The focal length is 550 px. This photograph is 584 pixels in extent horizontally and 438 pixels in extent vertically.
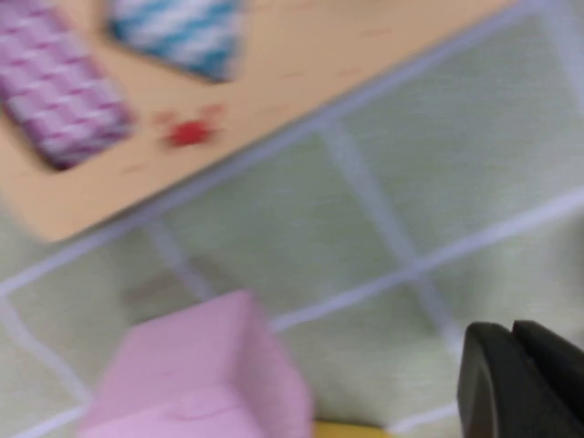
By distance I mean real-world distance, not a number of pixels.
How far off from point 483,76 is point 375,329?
6.3 centimetres

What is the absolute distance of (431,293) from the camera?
13.2cm

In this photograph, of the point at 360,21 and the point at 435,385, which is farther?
the point at 435,385

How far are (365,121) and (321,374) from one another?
2.59 inches

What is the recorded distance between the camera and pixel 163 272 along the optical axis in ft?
0.45

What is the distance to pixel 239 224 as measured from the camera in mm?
131

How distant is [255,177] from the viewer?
0.13 meters

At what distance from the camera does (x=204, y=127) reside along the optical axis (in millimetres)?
119

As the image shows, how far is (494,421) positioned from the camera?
0.08 meters

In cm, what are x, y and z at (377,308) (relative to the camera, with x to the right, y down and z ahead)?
(2.0, 2.1, 13.5)

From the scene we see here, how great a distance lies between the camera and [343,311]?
136mm

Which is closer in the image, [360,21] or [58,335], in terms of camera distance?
[360,21]

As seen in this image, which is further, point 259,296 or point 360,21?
point 259,296

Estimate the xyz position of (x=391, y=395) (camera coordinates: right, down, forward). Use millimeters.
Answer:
(25, 44, 143)

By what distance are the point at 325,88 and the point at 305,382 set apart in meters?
0.08

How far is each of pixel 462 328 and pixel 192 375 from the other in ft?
0.21

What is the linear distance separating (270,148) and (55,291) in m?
0.07

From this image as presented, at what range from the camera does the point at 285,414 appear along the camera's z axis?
0.416ft

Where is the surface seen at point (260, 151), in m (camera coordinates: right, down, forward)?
(-0.008, -0.016, 0.124)

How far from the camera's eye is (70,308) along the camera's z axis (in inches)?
5.71

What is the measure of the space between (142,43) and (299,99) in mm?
35
